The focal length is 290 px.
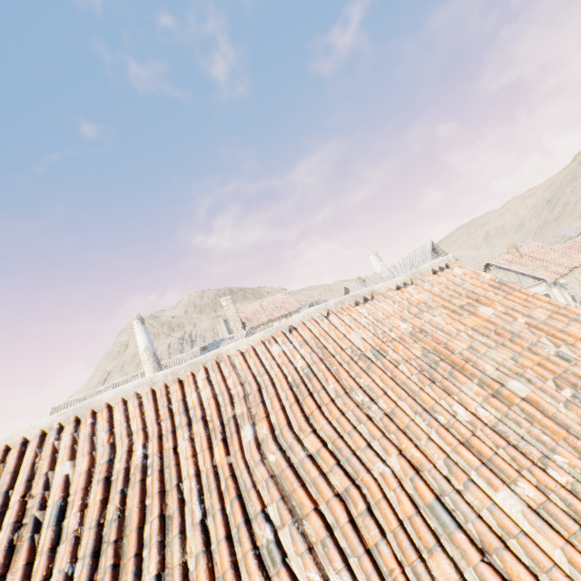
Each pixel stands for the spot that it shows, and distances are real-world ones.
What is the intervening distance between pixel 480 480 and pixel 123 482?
3.46 meters

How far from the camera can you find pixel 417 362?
3.86 m

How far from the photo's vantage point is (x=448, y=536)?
7.61 ft

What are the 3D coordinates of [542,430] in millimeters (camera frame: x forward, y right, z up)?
(2930, 2541, -1414)

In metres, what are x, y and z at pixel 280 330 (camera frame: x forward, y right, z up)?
(4.73, -0.17, -0.66)

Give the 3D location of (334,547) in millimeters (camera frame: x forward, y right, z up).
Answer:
(2314, 351, -2050)

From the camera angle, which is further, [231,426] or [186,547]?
[231,426]

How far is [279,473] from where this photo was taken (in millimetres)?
2904

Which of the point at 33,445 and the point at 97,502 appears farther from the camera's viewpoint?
the point at 33,445

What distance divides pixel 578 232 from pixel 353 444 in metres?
47.7

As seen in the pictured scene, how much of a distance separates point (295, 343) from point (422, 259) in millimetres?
27203

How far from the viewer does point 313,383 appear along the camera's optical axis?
3.77m

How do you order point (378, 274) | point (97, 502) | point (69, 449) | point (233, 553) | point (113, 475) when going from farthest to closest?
point (378, 274), point (69, 449), point (113, 475), point (97, 502), point (233, 553)

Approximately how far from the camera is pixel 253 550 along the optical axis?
2.37 meters

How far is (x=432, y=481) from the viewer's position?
269cm

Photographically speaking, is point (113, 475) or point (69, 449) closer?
point (113, 475)

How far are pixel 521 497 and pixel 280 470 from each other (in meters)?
2.11

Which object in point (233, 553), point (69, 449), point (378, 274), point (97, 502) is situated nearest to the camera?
point (233, 553)

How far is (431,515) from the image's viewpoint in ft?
8.06

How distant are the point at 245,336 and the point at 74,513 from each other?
3024 cm

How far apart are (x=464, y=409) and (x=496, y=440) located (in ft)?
1.23

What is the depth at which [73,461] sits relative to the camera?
3.28m

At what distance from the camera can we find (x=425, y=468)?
9.07 feet
